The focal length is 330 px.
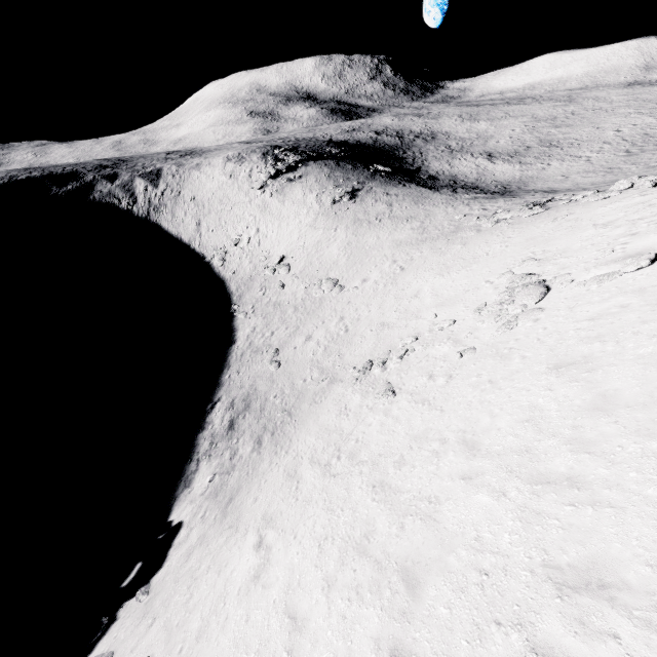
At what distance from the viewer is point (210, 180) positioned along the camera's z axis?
52.9 meters

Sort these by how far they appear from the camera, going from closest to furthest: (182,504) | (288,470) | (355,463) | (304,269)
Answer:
(355,463) → (288,470) → (182,504) → (304,269)

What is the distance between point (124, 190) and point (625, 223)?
205 feet

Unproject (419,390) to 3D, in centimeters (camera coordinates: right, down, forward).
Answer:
(397, 271, 1436)

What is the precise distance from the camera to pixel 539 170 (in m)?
48.4

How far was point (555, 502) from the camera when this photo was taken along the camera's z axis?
6332 millimetres

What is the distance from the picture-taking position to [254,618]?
8.66 m

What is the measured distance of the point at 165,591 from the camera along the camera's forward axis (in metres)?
11.4

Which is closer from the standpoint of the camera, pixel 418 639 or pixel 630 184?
pixel 418 639

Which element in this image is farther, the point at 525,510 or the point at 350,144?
the point at 350,144

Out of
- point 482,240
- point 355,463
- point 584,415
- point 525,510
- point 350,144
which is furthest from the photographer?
point 350,144

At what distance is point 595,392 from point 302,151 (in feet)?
189

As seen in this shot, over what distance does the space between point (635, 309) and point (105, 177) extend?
68.6m

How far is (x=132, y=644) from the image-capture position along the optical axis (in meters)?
9.94

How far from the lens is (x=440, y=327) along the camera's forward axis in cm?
1805

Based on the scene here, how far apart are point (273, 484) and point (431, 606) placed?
9.55 metres

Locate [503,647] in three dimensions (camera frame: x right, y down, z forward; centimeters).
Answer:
(259, 472, 486)

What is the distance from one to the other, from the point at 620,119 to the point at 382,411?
249ft

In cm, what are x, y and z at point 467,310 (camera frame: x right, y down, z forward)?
(757, -98, 1788)

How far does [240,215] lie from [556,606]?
2032 inches

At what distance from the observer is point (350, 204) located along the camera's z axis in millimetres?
44531

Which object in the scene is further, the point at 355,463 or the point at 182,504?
the point at 182,504

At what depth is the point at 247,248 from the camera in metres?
45.9
